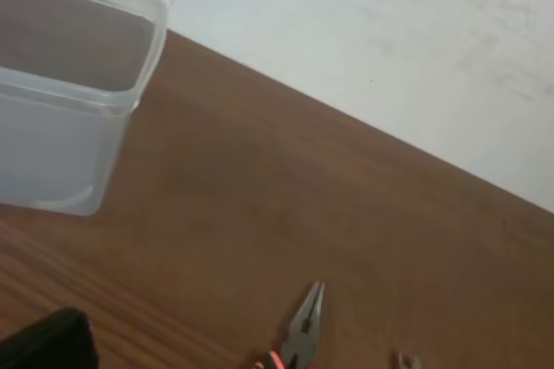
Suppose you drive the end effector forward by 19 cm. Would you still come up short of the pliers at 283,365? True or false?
false
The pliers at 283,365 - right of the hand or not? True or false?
false
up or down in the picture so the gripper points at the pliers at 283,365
down
